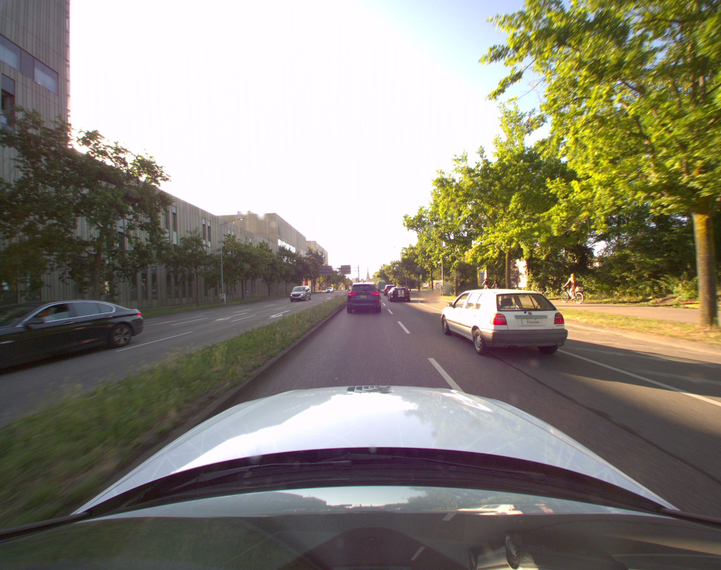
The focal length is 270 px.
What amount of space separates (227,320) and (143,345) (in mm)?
6219

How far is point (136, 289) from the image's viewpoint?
1102 inches

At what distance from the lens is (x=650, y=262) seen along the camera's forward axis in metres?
13.9

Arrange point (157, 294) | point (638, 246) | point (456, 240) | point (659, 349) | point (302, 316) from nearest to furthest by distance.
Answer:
1. point (659, 349)
2. point (302, 316)
3. point (638, 246)
4. point (456, 240)
5. point (157, 294)

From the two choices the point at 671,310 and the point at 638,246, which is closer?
the point at 671,310

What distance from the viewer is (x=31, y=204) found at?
14288 millimetres

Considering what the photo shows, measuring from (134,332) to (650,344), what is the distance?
14041 mm

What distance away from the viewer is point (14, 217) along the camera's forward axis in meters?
14.0

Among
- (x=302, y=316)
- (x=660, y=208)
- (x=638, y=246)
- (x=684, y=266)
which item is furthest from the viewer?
(x=638, y=246)

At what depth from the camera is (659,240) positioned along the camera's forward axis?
1424 cm

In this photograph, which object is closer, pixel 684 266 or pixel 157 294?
pixel 684 266

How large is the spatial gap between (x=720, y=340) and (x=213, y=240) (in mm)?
49051

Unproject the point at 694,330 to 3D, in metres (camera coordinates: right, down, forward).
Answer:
(8.56, 1.20, 7.01)

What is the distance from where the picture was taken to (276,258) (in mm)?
45716

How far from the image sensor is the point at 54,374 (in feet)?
16.9

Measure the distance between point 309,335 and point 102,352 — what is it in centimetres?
538

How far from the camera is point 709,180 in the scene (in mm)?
6371

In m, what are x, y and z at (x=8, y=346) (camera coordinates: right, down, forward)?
(-7.26, 1.26, 5.49)

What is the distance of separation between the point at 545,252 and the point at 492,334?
27.0 meters

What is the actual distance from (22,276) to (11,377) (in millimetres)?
12854

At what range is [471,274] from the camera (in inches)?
1718

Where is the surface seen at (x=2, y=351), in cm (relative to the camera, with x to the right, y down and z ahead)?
(-717, 133, 532)

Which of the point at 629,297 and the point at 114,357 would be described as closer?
the point at 114,357
